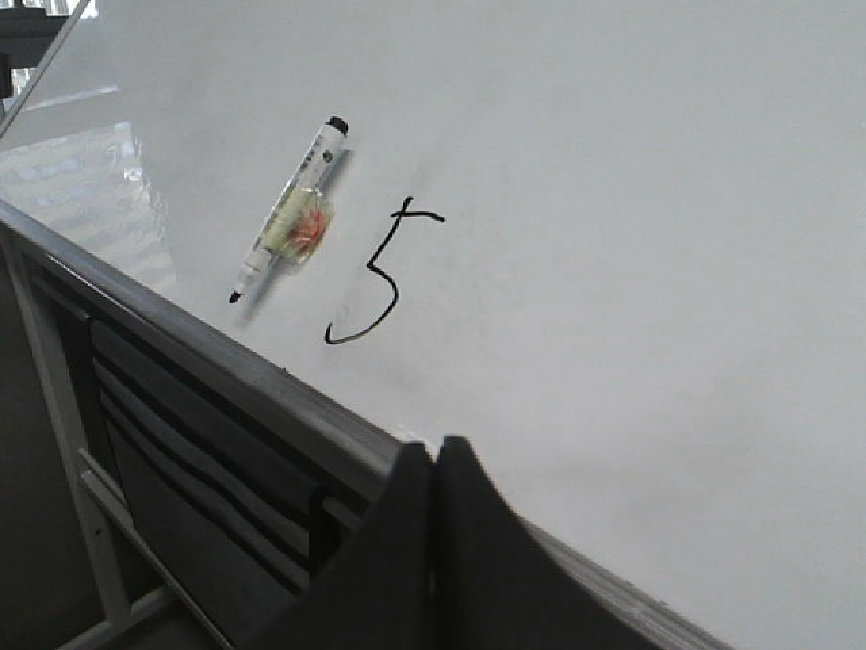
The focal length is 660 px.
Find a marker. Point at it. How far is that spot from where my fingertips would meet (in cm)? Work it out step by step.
Where the fingertips would meet: at (442, 490), depth: about 11.7 cm
Marker: at (329, 141), depth: about 41.8 cm
Ahead = object depth - fingertip depth = 41.8 - 11.7 = 30.1 cm
Right of the fingertips: about -6.9 cm
Down from the fingertips: about -13.8 cm
Straight-line distance = sqrt(ahead^2 + right^2 + down^2) = sqrt(30.1^2 + (-6.9)^2 + (-13.8)^2) = 33.8 cm
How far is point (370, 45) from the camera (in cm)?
46.2
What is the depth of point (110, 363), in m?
0.613
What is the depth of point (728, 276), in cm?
27.4
